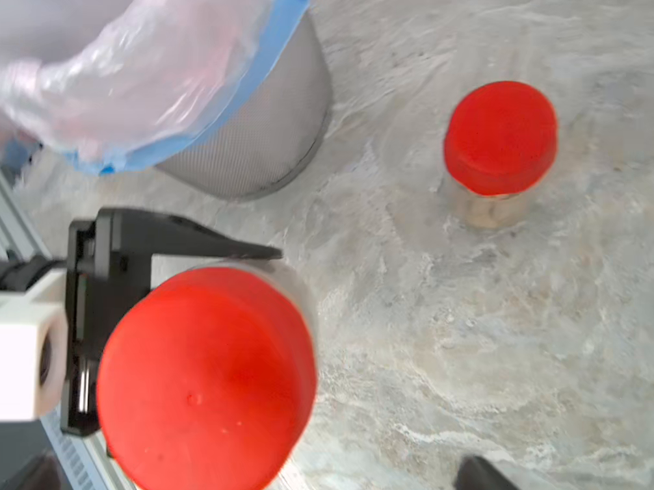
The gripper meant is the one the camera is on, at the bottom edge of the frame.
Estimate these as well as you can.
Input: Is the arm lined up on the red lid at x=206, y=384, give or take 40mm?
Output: yes
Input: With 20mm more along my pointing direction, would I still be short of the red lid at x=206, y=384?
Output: yes
